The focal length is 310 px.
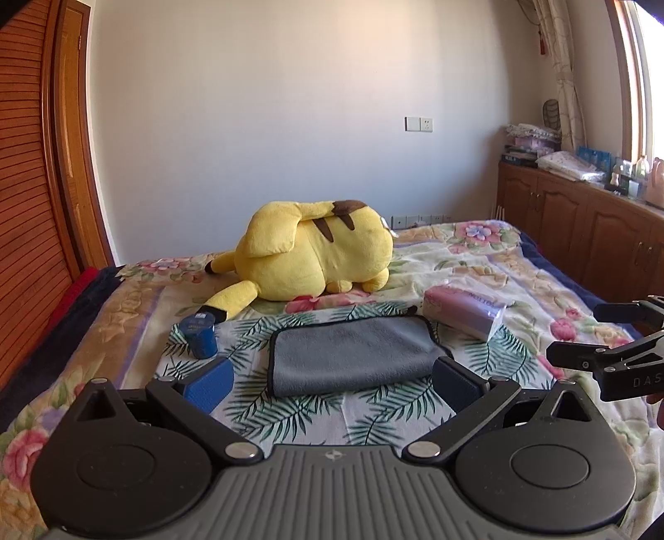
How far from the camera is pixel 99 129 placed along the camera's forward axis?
1192 millimetres

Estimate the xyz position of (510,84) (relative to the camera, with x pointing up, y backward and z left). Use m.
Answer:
(1.287, -1.409, -1.114)

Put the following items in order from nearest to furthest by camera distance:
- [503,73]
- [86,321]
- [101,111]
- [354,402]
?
1. [354,402]
2. [86,321]
3. [101,111]
4. [503,73]

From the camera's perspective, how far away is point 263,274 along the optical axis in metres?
0.66

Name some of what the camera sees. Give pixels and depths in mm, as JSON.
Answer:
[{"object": "grey towel", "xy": [353, 353], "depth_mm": 497}, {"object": "yellow plush toy", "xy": [316, 262], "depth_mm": 694}, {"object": "pink tissue pack", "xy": [465, 312], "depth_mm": 528}, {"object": "small blue container", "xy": [201, 335], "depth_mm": 477}]

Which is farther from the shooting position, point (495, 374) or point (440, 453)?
point (495, 374)

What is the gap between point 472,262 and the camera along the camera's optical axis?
2.778ft

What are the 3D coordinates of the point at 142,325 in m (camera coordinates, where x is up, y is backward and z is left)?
(-0.084, -0.587, 0.428)

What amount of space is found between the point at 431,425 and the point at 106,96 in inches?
79.64

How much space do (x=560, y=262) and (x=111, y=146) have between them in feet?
8.23

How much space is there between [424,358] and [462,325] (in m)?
0.14

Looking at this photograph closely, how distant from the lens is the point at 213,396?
0.376 feet

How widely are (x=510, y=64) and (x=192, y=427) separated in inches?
88.77

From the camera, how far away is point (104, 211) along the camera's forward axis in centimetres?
140.6

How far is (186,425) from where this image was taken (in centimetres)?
6.7

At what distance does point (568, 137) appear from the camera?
1.22m

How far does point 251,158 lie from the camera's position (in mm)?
1478

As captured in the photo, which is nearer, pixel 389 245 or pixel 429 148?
pixel 389 245
